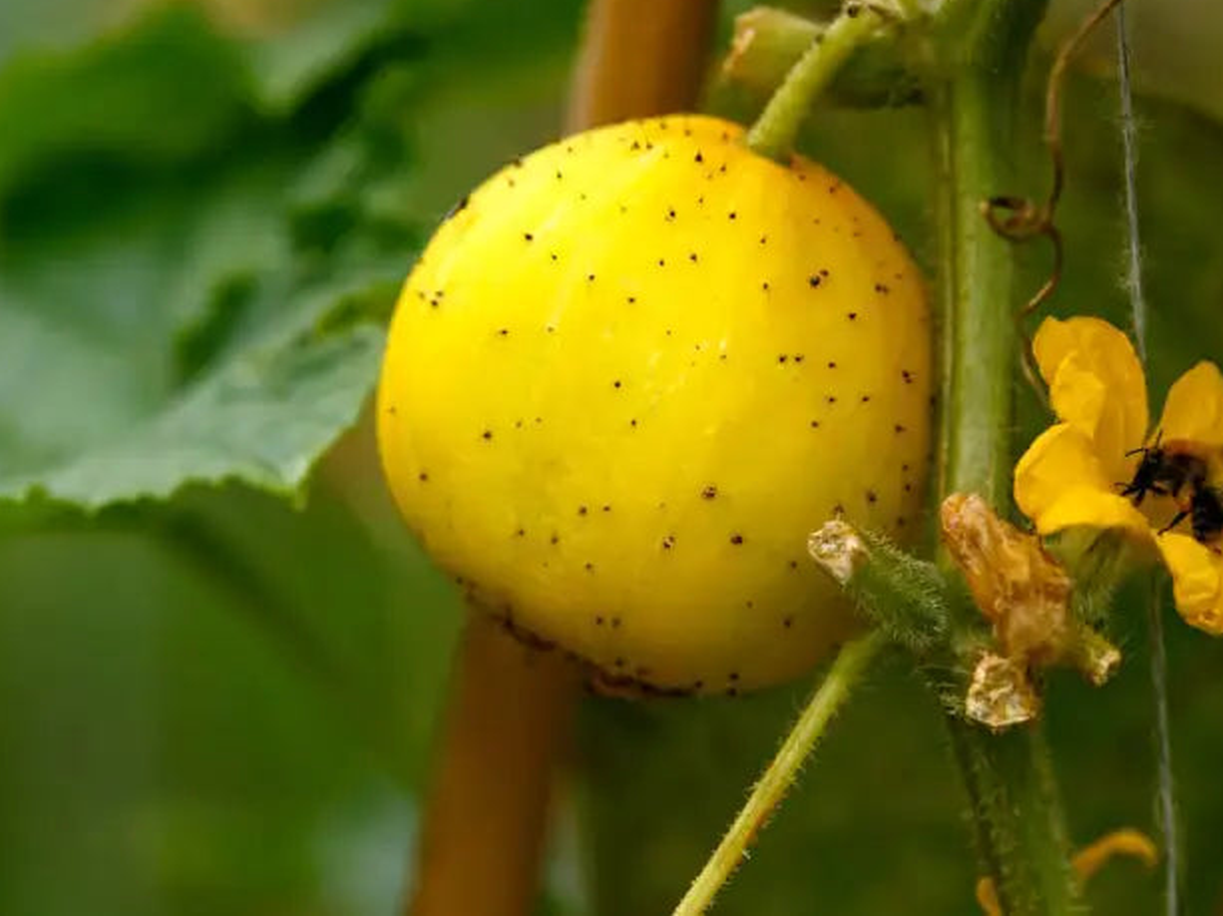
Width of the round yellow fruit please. About 7.1 centimetres, judging by the image.
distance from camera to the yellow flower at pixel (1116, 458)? The camera is 36.6 centimetres from the yellow flower at pixel (1116, 458).
